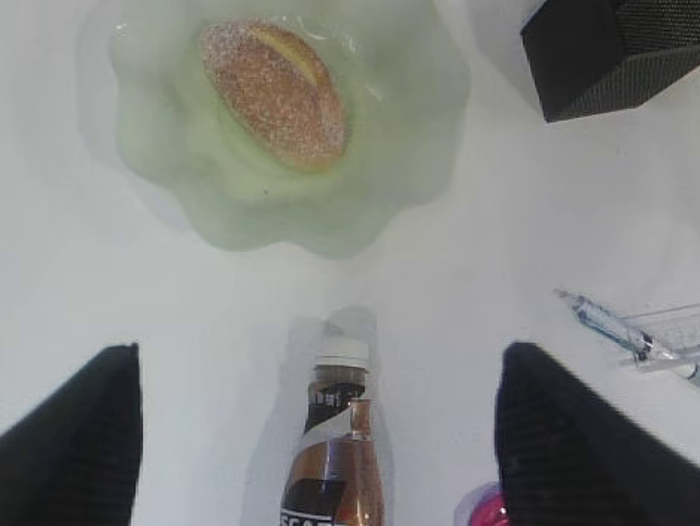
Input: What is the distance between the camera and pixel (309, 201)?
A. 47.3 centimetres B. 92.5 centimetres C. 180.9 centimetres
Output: A. 47.3 centimetres
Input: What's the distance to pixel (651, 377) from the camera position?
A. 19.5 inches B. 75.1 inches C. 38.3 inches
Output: A. 19.5 inches
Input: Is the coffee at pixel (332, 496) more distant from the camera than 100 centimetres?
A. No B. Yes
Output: A. No
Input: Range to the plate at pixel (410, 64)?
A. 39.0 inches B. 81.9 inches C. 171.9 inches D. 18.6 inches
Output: D. 18.6 inches
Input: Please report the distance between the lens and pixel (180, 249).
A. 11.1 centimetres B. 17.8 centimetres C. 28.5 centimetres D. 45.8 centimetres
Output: D. 45.8 centimetres
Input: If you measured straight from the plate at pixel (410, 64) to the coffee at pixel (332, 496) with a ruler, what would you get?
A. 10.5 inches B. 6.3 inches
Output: A. 10.5 inches
